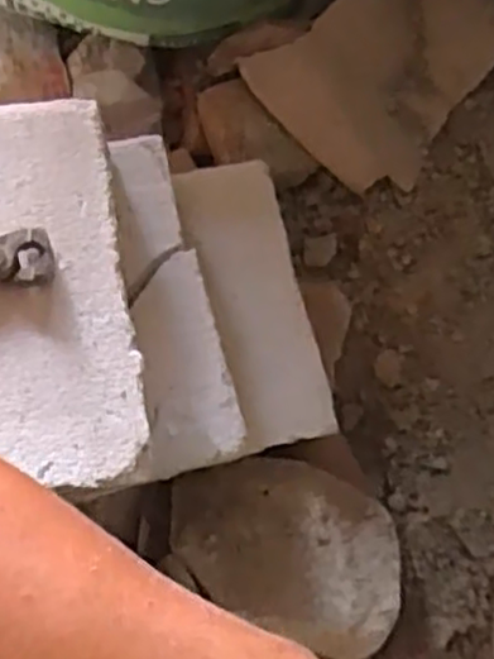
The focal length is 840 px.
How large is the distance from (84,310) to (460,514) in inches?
14.86

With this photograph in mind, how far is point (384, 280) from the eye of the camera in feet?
2.224

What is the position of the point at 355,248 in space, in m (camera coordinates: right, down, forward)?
(0.086, -0.068, 0.689)

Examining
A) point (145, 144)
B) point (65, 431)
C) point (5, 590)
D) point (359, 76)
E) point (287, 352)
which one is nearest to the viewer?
point (5, 590)

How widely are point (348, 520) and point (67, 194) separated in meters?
0.306

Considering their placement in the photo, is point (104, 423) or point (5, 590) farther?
point (104, 423)

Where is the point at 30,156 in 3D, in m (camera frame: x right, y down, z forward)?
(-0.115, -0.093, 0.432)

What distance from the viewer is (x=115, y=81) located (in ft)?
2.122

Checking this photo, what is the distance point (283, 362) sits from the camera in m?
0.597

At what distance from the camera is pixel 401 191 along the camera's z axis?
0.686 metres

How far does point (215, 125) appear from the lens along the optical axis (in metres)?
0.669

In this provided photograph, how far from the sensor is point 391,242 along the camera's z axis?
68.3cm

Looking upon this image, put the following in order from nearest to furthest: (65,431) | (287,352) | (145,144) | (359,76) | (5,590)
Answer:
(5,590) < (65,431) < (145,144) < (287,352) < (359,76)

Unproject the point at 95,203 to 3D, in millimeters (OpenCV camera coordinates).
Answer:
(-80, -67, 432)

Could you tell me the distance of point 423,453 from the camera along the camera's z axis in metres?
0.687

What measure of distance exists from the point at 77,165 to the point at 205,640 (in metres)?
0.258

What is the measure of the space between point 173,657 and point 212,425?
241mm

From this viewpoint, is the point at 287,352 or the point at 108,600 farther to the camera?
the point at 287,352

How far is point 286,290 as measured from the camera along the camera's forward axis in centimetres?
59.8

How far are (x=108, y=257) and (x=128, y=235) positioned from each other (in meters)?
0.081

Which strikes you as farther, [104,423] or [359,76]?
[359,76]

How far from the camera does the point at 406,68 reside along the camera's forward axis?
689mm

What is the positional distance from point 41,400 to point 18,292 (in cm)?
5.5
